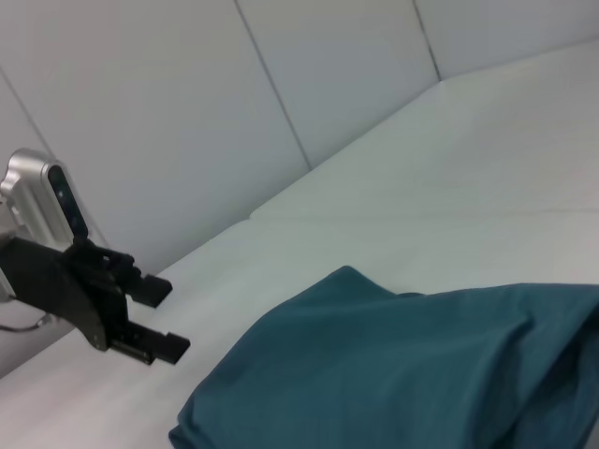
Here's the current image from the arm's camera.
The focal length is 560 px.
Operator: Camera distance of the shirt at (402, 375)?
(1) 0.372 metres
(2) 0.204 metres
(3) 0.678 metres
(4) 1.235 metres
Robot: 1
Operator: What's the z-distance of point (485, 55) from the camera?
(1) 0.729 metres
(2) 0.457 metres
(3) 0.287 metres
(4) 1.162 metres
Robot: 4
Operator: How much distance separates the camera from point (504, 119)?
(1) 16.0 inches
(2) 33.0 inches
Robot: 2
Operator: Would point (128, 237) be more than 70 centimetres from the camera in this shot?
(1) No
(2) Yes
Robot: 2
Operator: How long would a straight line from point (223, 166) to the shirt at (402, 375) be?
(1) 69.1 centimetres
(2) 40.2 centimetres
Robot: 1
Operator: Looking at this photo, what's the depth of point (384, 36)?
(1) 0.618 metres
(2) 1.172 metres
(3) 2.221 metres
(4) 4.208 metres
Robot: 2
